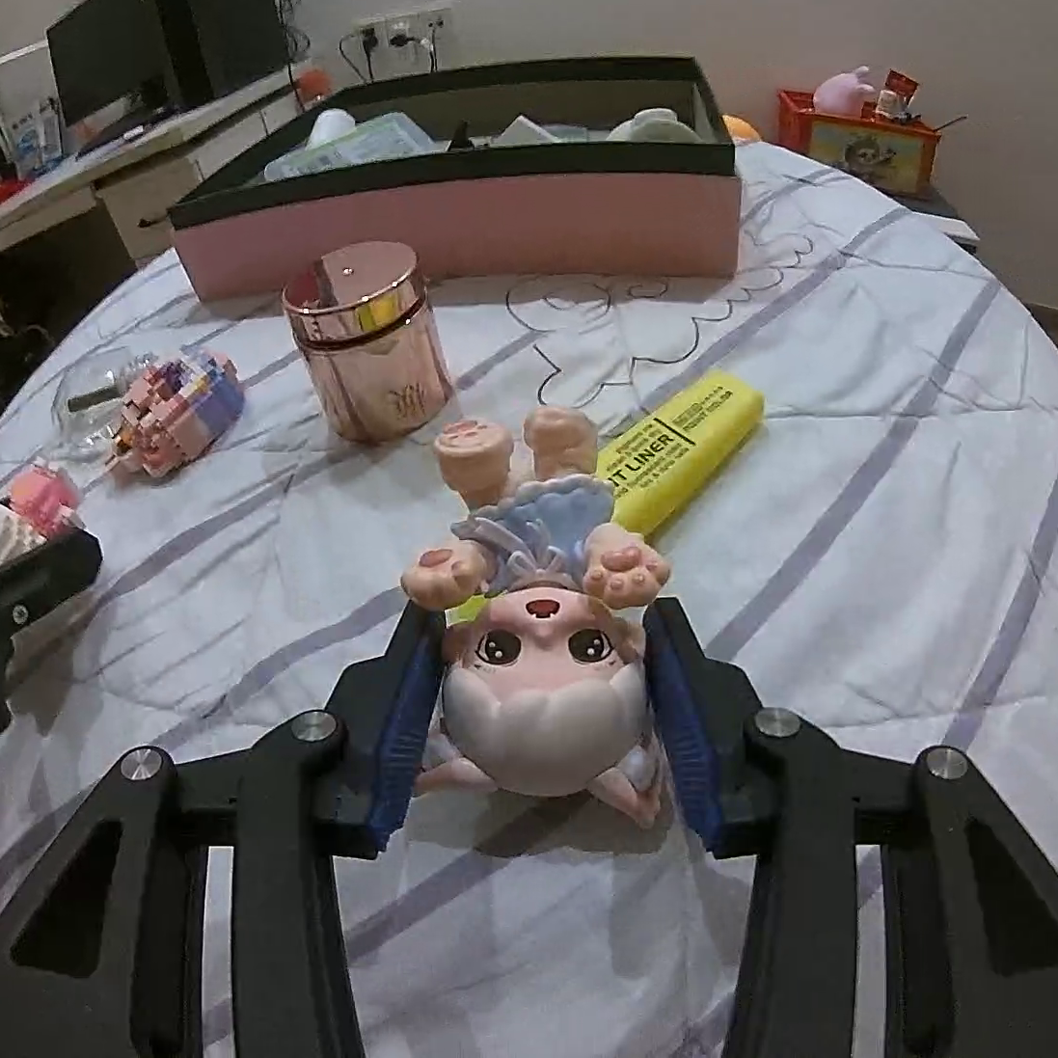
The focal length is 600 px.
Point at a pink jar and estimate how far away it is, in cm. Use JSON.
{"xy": [361, 319], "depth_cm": 16.1}
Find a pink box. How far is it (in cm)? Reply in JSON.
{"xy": [597, 206], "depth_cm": 22.1}
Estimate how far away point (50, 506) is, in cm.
13.6
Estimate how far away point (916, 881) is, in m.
0.05
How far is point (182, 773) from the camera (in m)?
0.07
